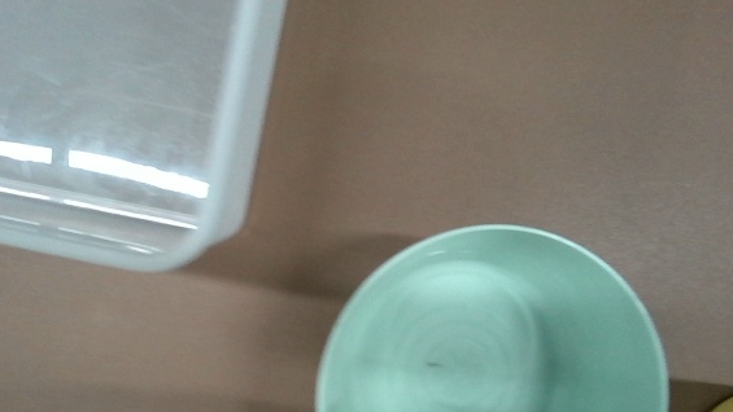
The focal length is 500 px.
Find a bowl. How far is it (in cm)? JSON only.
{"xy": [494, 367], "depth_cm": 21.2}
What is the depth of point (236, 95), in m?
0.19
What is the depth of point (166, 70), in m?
0.20
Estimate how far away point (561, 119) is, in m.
0.21
